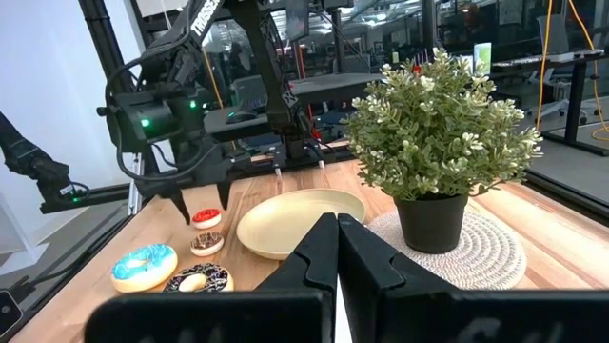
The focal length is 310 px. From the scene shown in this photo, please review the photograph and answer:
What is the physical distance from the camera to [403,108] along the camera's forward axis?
310 mm

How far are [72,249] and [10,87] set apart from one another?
1.386 meters

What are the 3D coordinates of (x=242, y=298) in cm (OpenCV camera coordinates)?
(-0.7, 1.4, 3.5)

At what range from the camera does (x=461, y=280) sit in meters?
0.328

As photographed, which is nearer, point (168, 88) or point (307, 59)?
point (168, 88)

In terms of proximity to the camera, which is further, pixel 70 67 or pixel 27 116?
pixel 70 67

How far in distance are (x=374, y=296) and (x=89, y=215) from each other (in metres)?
3.798

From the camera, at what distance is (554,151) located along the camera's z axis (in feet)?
10.953

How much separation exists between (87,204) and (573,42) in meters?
4.451

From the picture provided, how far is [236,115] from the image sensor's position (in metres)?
1.374

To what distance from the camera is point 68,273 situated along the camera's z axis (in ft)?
1.539

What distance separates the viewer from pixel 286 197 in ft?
1.846

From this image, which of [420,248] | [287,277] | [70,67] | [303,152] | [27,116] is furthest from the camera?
[70,67]

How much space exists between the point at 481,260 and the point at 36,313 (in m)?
0.558

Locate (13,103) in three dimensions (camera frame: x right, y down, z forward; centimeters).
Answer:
(-236.7, -55.4, 245.9)

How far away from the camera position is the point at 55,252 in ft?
8.087

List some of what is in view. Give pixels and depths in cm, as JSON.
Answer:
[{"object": "red donut", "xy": [206, 218], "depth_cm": 54.0}]

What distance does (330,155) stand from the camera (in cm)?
80.4
